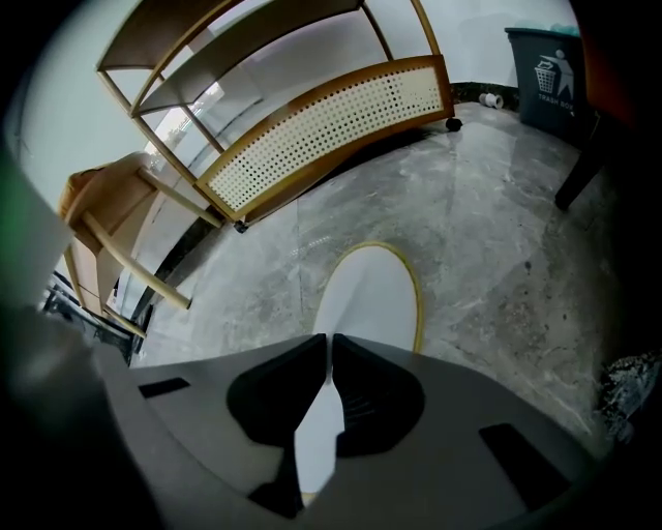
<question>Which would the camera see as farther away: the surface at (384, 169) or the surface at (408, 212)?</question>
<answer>the surface at (384, 169)</answer>
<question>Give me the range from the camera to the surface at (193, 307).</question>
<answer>356 mm</answer>
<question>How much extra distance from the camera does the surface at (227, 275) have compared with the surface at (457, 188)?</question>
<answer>162 mm</answer>
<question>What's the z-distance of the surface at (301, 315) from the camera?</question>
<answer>191 mm</answer>
